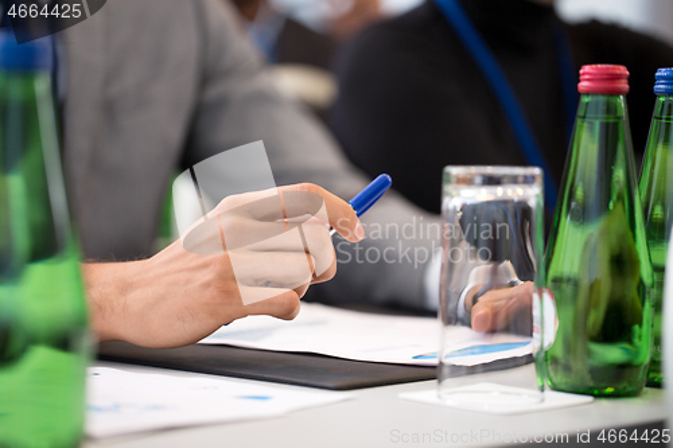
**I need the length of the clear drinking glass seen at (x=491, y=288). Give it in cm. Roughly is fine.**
13 centimeters, roughly.

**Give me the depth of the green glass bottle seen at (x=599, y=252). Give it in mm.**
That's 589 millimeters.

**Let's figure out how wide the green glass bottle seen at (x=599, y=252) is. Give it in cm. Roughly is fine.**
5 centimeters, roughly.

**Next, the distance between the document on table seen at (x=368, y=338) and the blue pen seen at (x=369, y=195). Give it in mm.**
That's roughly 119 millimeters.

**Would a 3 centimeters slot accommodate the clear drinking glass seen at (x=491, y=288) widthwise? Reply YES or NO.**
NO

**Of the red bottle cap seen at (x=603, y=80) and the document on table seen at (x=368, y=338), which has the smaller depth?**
Pretty sure it's the red bottle cap.

